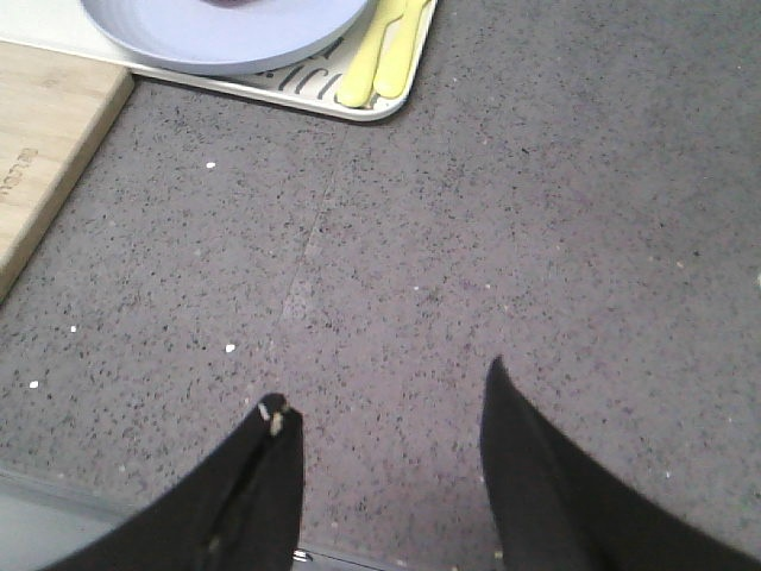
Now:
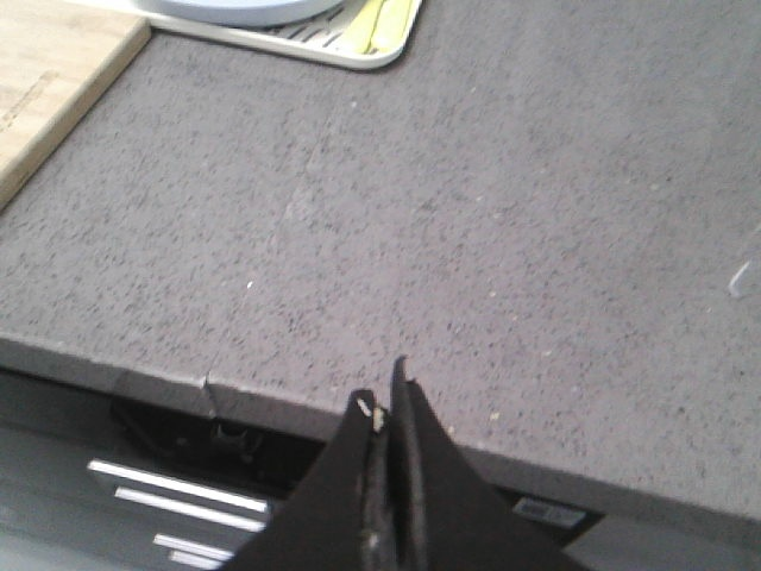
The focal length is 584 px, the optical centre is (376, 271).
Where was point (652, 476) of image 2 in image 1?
out of view
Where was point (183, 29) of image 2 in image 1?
[168, 78]
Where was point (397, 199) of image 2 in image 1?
[401, 288]
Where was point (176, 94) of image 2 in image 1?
[167, 161]
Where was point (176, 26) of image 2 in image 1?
[160, 76]
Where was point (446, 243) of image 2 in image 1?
[452, 343]
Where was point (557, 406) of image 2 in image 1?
hidden
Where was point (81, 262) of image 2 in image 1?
[76, 379]
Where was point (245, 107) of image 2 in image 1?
[240, 175]
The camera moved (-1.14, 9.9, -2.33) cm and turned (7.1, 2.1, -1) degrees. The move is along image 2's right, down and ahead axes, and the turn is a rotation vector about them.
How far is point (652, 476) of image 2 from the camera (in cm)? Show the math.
Match in image 1: out of view, so can't triangulate
Depth ≈ 27.0 cm
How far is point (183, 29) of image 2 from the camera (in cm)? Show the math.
Match in image 1: (168, 78)
Lens distortion: small
Without the rotation = (168, 78) rotated by (-7.1, -2.1, 1) degrees = (154, 150)
Parallax in y = 150 - 29 = 121 px
Pixels from centre = 150 - 271 = -121 px
Depth = (focal length × move down - pixels from centre × move ahead) / parallax = (584 × 9.9 - (-121) × (-2.33)) / 121 = (5781.6 - 281.93) / 121 = 5499.67 / 121 = 45.5 cm
